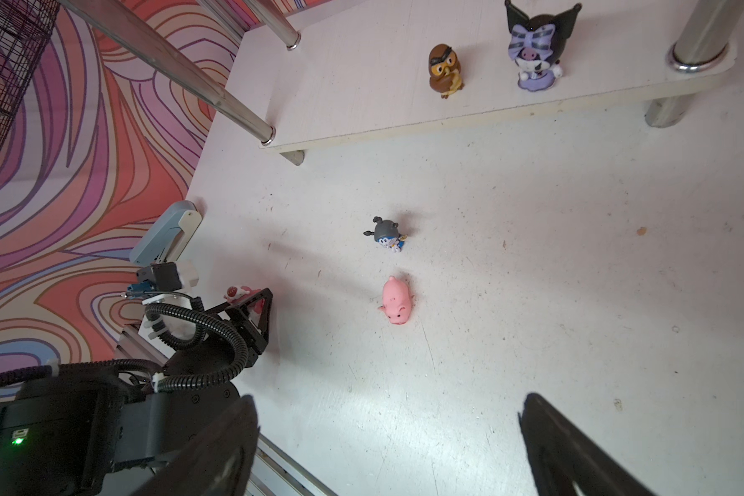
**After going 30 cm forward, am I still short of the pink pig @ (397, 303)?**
No

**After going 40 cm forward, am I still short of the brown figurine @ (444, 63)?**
No

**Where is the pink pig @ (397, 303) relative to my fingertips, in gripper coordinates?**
Right: 0.9 cm, then down: 10.2 cm, then forward: 19.3 cm

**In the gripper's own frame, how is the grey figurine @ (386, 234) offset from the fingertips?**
Left: 0.4 cm, then down: 4.2 cm, then forward: 23.6 cm

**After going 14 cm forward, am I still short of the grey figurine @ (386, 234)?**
Yes

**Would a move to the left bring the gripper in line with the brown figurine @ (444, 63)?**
No

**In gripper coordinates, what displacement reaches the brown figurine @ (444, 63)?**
Right: 5.1 cm, then up: 11.6 cm, then forward: 24.7 cm

